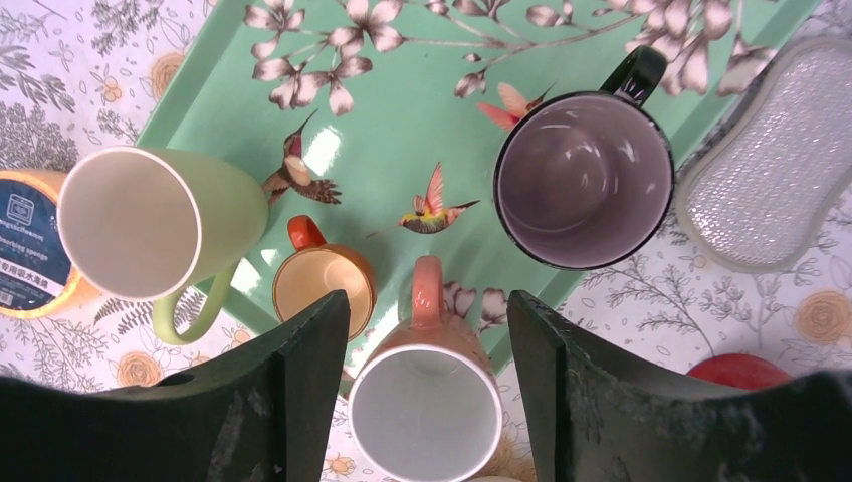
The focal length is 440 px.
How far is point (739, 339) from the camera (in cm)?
31.2
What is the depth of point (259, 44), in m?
0.30
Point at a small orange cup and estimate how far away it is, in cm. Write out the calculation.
Location: (327, 266)
Edges: (282, 265), (375, 290)
Size in the image = √((375 - 282)² + (290 - 265)²) = 96 px
Physical size ≈ 6.0 cm
Distance = focal length · physical size / size in the image = 440 · 6.0 / 96 = 27.5 cm
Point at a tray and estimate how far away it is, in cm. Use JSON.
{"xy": [395, 64], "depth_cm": 29.7}
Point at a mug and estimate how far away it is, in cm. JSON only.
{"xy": [424, 394], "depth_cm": 30.0}
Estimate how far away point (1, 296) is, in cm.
31.3
